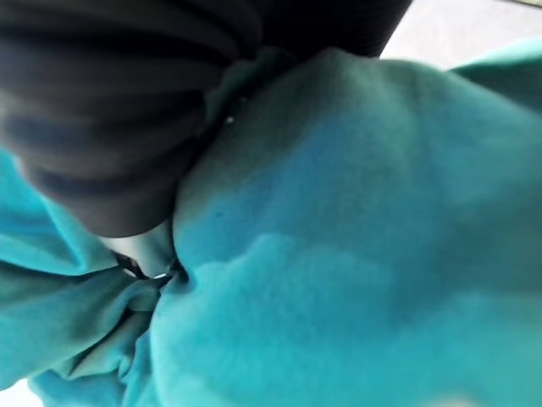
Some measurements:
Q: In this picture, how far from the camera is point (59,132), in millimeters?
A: 64
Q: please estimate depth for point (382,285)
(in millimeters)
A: 66
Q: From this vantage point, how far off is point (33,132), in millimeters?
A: 74
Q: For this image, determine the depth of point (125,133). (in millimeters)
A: 60
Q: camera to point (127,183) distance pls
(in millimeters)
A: 72
